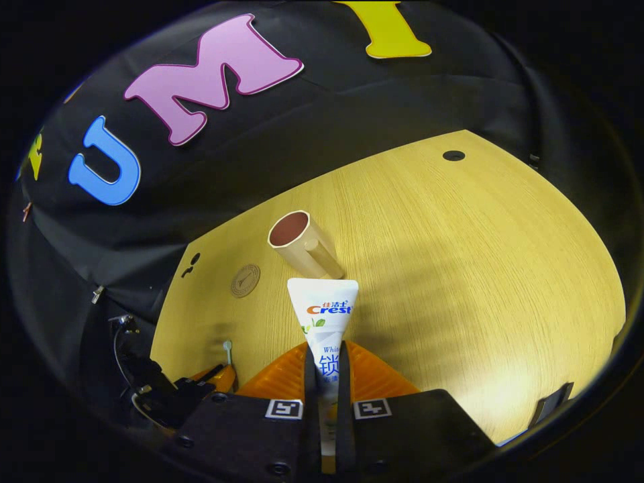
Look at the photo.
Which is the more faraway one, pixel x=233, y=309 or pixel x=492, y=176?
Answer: Pixel x=233, y=309.
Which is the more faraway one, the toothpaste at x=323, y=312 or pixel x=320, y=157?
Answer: Pixel x=320, y=157.
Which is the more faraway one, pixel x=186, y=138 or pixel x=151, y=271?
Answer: Pixel x=151, y=271.
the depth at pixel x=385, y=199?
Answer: 39.5 centimeters.
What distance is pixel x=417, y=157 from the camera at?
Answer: 43.1 centimeters.
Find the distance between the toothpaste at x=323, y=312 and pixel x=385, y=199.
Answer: 32.9 centimeters.
